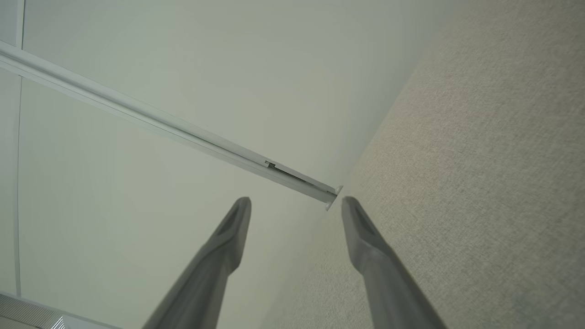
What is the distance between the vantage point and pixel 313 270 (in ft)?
1.282

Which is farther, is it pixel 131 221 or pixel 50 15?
pixel 131 221

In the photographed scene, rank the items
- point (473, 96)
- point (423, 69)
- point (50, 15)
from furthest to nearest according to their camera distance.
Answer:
point (50, 15), point (423, 69), point (473, 96)

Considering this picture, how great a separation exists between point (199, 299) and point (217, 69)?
691mm

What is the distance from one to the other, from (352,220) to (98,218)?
102.2 centimetres

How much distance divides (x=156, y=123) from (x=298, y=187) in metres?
0.490

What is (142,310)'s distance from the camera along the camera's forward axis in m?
0.976

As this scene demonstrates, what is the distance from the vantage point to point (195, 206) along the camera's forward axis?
0.795 metres

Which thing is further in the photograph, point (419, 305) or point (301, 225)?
point (301, 225)

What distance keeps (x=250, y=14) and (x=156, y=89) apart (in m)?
0.337

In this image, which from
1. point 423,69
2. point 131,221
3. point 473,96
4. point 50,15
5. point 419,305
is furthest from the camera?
point 131,221

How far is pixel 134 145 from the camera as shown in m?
0.708

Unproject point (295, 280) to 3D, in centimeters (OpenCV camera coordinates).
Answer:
(0.6, 19.8, 45.4)

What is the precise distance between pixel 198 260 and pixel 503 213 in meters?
0.195

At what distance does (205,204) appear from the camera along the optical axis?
79.3 cm

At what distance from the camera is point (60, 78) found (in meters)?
0.627

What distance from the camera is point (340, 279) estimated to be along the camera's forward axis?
29.5 cm

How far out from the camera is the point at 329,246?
1.219 ft

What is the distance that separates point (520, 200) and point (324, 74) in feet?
1.946

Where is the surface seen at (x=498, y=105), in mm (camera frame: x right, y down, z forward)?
(180, -67, 188)

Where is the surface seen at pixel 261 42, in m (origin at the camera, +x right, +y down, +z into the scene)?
(-0.082, -0.380, 0.605)

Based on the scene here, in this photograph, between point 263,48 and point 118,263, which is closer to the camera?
point 263,48

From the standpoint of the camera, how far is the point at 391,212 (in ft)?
0.854
